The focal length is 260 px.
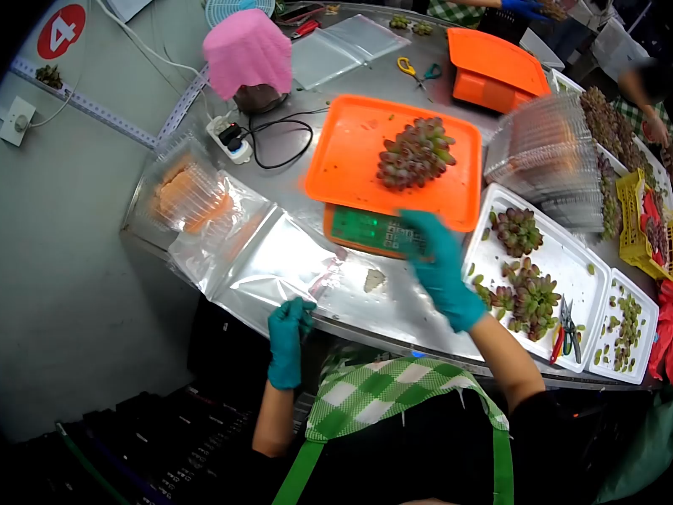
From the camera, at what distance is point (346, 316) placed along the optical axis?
508 millimetres

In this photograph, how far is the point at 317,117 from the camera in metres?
0.602

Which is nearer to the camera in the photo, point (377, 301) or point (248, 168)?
point (377, 301)

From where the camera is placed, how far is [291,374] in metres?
0.361

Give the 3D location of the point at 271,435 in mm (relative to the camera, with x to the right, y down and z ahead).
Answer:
(-112, 292, 331)

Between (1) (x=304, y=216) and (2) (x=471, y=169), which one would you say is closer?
(2) (x=471, y=169)

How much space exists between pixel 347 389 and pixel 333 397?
1.8 cm

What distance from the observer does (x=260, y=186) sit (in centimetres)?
56.7

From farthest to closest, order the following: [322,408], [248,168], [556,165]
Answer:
[248,168]
[556,165]
[322,408]

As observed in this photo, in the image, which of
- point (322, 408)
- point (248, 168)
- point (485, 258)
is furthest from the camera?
point (248, 168)

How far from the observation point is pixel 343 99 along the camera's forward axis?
17.20 inches

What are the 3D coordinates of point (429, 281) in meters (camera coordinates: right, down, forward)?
(0.108, 0.034, 0.287)

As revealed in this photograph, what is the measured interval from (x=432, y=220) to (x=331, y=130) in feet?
0.885

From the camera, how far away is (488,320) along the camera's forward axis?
10.82 inches

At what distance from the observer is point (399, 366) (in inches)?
10.04

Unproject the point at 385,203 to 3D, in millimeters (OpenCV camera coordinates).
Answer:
(78, -79, 410)

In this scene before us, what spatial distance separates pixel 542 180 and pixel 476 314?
1.062 ft

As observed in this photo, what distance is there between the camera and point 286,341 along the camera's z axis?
372mm

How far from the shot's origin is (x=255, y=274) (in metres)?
0.516

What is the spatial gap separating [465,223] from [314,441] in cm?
39.1

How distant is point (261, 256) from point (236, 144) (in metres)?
0.275

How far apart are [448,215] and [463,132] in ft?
0.596
